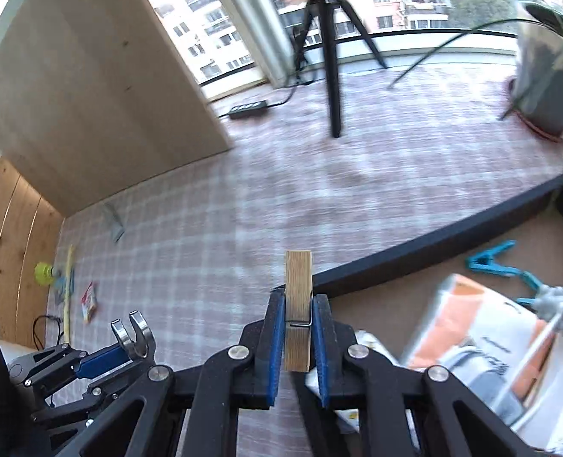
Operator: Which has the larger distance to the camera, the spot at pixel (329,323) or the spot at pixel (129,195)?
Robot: the spot at pixel (129,195)
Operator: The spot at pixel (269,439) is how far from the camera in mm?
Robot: ~195 mm
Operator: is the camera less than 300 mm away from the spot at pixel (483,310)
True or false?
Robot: true
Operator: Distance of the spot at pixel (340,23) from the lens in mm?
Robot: ~312 mm
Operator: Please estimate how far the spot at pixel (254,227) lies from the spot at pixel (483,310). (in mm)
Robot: ~234 mm
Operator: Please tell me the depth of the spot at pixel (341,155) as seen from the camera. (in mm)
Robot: ~283 mm
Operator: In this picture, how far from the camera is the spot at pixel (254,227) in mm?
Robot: ~289 mm
